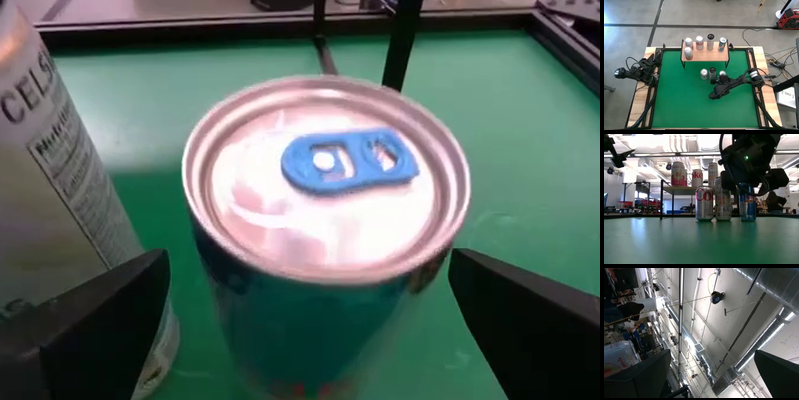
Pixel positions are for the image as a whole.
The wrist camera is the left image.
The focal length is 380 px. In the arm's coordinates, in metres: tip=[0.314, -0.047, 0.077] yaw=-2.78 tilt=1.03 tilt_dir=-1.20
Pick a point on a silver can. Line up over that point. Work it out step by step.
Silver can: pixel (3, 171)
Where the gripper would land: (306, 359)
Gap right in the image ≈ -0.066 m
Gap up in the image ≈ -0.001 m
Image right, in the arm's axes = (cos(yaw), sin(yaw)) = (cos(-2.78), sin(-2.78)) = (-0.935, -0.354)
Image up, in the arm's axes = (-sin(yaw), cos(yaw)) = (0.354, -0.935)
Move = gap right × image right + gap up × image up = -0.066 × (-0.935, -0.354) + (-0.001) × (0.354, -0.935) = (0.061, 0.024) m
New position = tip + move = (0.314, -0.047) + (0.061, 0.024) = (0.375, -0.023) m
Length of the move = √(0.061² + 0.024²) = 0.066 m
Lined up already (within 0.02 m)? 0.066 ≥ 0.02, so no
